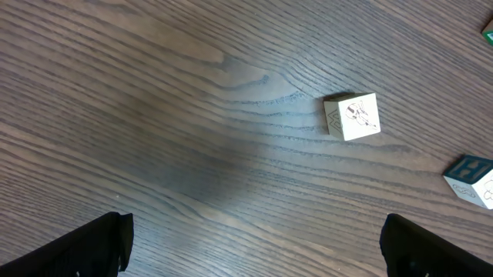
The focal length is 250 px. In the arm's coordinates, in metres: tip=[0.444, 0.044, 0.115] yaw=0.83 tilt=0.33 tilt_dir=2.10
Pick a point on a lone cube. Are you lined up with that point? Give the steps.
Lone cube: at (352, 116)
Going straight down, the gripper lands at: (231, 158)
Error right in the picture ≈ 0.089 m
Error up in the picture ≈ 0.038 m
Picture right, in the arm's axes = (cos(yaw), sin(yaw)) = (cos(0.83), sin(0.83)) = (0.675, 0.738)
Picture up, in the arm's axes = (-sin(yaw), cos(yaw)) = (-0.738, 0.675)
Move = error right × picture right + error up × picture up = 0.089 × (0.675, 0.738) + 0.038 × (-0.738, 0.675) = (0.032, 0.091) m
Target = tip + move = (0.444, 0.044) + (0.032, 0.091) = (0.476, 0.135) m
Length of the move = √(0.032² + 0.091²) = 0.096 m
Lined up (within 0.02 m)? 0.096 ≥ 0.02, so no
